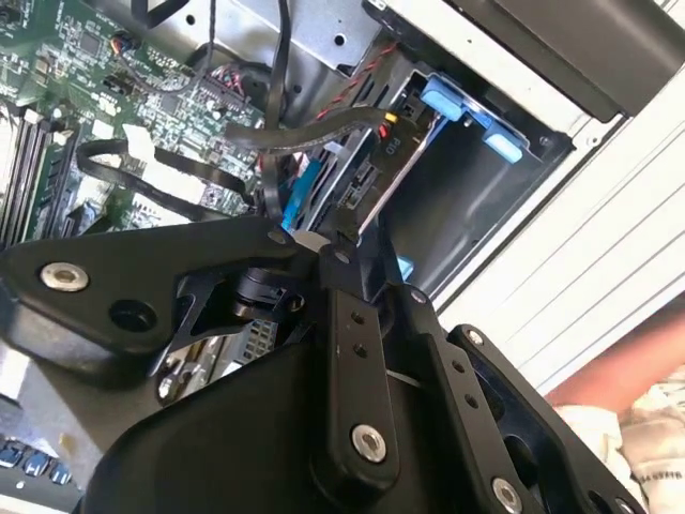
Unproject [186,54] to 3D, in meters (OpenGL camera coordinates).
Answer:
(-0.107, 0.139, -0.289)

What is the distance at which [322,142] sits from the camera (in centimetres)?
15.1

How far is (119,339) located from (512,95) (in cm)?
14.5

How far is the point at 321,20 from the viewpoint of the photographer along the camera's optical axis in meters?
0.200

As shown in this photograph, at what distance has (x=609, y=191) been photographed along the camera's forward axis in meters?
0.347

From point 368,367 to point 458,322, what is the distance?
36.7cm

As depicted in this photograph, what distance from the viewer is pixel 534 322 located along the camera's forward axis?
0.422 m

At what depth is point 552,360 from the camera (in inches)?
17.74

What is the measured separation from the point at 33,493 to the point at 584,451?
393mm

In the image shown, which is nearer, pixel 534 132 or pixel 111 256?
pixel 111 256

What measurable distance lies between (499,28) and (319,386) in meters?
0.129

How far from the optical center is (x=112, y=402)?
0.064 metres

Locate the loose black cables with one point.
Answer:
(321, 130)

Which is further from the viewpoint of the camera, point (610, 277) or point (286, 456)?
point (610, 277)

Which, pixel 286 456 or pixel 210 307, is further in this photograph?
pixel 210 307

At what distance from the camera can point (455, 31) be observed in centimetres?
13.9

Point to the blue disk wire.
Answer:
(294,198)

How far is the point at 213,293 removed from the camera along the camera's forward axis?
0.102m

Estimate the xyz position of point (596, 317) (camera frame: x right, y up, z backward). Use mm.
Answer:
(254, -61, -419)
